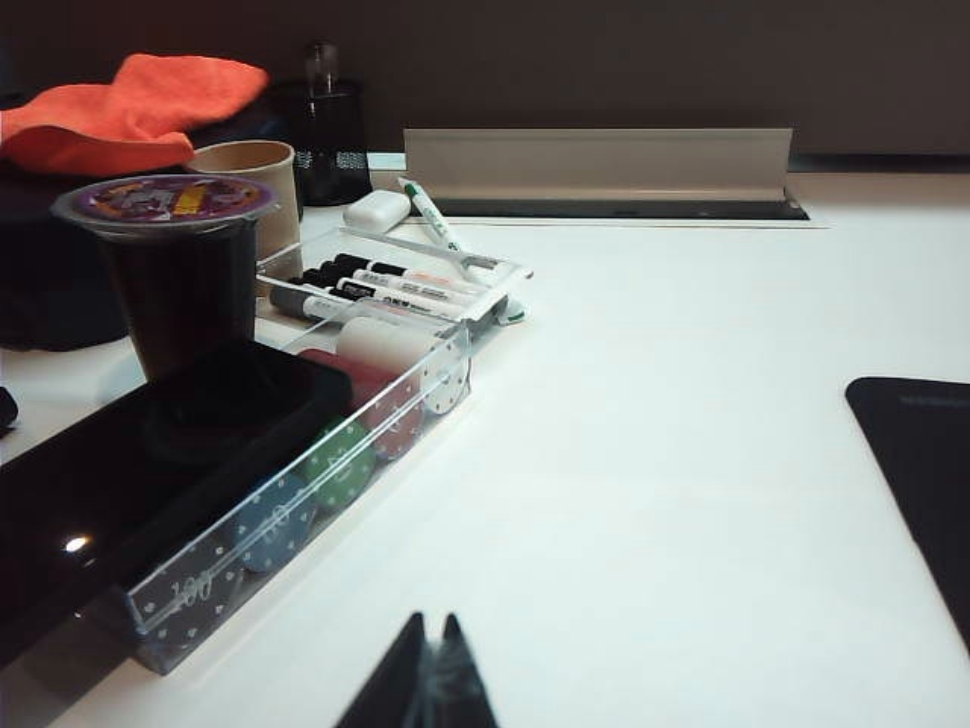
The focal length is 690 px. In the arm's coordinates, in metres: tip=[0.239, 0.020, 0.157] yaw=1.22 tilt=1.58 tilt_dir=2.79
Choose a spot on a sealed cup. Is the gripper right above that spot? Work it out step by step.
Sealed cup: at (175, 266)
Going straight down, the gripper lands: below the image
Gap right in the image ≈ -0.133 m
Gap up in the image ≈ 0.212 m
Image right, in the arm's axes = (cos(yaw), sin(yaw)) = (cos(1.22), sin(1.22)) = (0.344, 0.939)
Image up, in the arm's axes = (-sin(yaw), cos(yaw)) = (-0.939, 0.344)
Move = gap right × image right + gap up × image up = -0.133 × (0.344, 0.939) + 0.212 × (-0.939, 0.344) = (-0.245, -0.052) m
Target = tip + move = (0.239, 0.020) + (-0.245, -0.052) = (-0.006, -0.032) m
Distance to move = √((-0.245)² + (-0.052)²) = 0.250 m
Lined up (within 0.02 m)? 0.250 ≥ 0.02, so no
